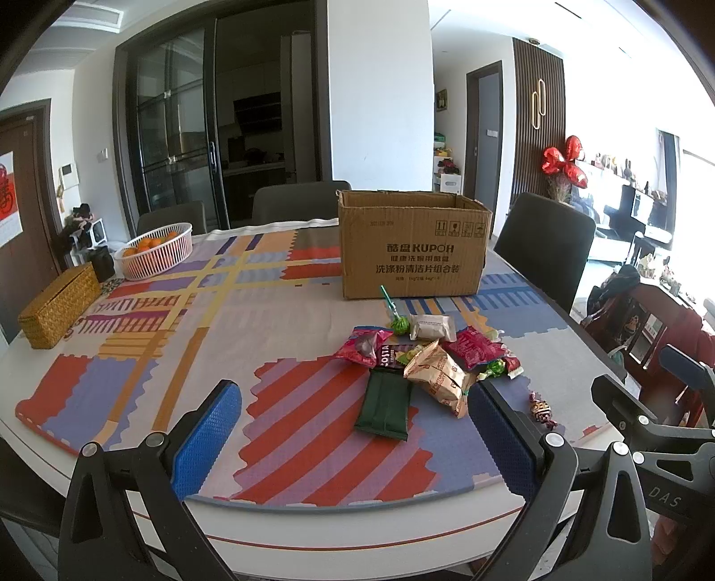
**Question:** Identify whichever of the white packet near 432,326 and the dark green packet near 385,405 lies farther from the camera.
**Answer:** the white packet

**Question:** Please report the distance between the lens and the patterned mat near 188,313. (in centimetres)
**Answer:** 43.0 centimetres

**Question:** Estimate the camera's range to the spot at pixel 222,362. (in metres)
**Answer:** 0.333 metres

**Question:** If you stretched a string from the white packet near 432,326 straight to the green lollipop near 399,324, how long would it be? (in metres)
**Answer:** 0.045 metres

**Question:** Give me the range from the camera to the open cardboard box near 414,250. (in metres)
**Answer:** 0.400 metres

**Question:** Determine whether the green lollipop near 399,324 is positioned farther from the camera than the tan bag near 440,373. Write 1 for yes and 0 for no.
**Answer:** 1

